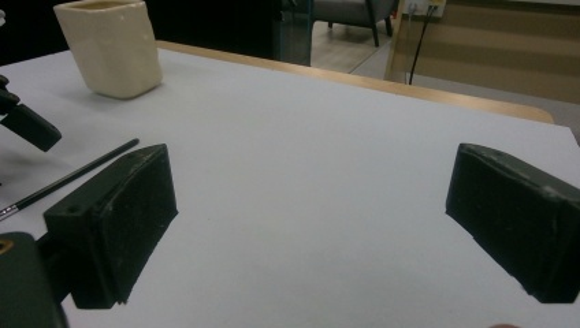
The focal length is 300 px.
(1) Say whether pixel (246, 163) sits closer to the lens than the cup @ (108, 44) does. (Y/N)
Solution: Y
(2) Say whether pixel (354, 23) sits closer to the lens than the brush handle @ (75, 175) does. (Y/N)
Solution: N
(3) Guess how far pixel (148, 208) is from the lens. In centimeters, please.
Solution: It's roughly 7.6 centimeters from the lens.
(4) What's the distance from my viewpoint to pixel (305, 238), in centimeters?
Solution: 21.2 centimeters from the camera.
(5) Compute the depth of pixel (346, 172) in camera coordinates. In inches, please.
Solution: About 10.7 inches from the camera.
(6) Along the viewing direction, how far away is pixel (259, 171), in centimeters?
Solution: It's about 27.4 centimeters away.
